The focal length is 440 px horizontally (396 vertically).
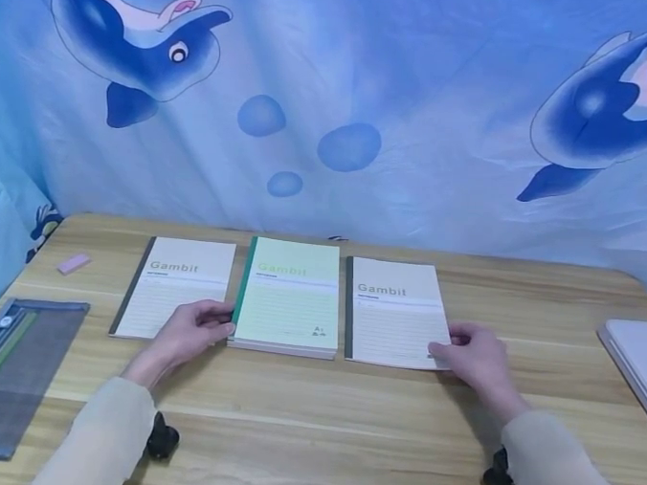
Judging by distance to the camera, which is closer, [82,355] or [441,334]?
[82,355]

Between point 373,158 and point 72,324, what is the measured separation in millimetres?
496

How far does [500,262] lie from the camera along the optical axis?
0.825 meters

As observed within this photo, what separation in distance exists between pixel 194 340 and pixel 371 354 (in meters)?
0.240

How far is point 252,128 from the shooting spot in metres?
0.610

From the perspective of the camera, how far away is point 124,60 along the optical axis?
1.756 feet

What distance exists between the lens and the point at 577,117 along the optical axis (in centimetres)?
56.0

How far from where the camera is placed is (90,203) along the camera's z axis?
0.758m

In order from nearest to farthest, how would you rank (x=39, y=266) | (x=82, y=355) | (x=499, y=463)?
(x=499, y=463)
(x=82, y=355)
(x=39, y=266)

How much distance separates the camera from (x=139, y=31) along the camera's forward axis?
49.1 cm

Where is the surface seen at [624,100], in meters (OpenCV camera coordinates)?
(0.351, -0.187, 0.546)

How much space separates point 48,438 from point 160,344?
167mm

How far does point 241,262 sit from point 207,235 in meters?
0.100

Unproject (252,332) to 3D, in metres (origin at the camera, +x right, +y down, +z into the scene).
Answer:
(-0.096, 0.133, 0.602)

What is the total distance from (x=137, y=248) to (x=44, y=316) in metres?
0.175

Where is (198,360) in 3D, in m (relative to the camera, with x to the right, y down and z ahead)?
(-0.163, 0.170, 0.581)

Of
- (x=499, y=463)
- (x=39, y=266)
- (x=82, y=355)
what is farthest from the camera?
(x=39, y=266)

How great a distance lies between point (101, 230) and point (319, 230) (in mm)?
376

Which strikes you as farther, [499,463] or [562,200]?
[562,200]

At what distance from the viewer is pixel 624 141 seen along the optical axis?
23.61 inches

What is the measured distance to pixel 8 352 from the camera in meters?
0.548

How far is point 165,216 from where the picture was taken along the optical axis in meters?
0.769

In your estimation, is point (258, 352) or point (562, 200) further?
point (562, 200)
